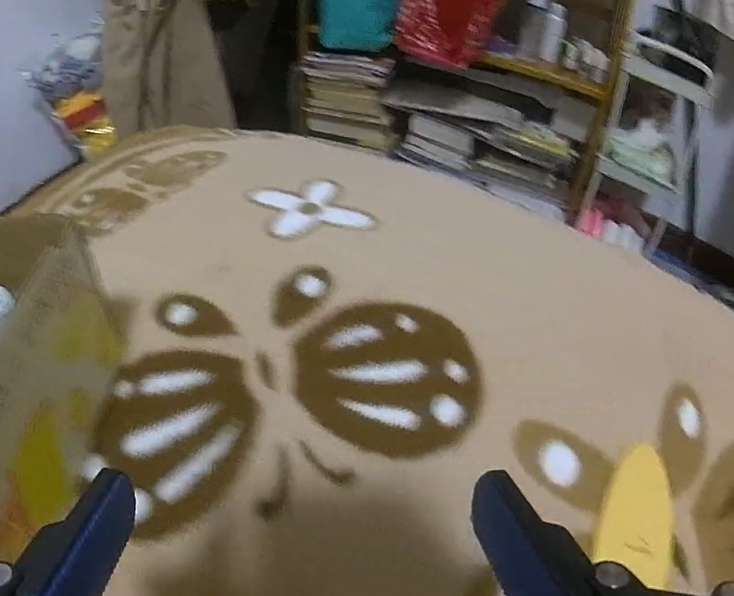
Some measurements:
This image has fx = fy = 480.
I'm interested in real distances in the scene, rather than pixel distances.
<question>Compute the norm of the vector from pixel (114, 502) to pixel (99, 212).</question>
<answer>39.6 centimetres</answer>
<question>What's the depth to pixel (716, 393)?</question>
<answer>30.5 centimetres</answer>
<question>distance camera pixel (277, 202)</question>
<answer>41.2 centimetres</answer>
<question>Tell me the distance from the viewpoint to pixel (143, 7).</question>
<answer>83.4 centimetres</answer>
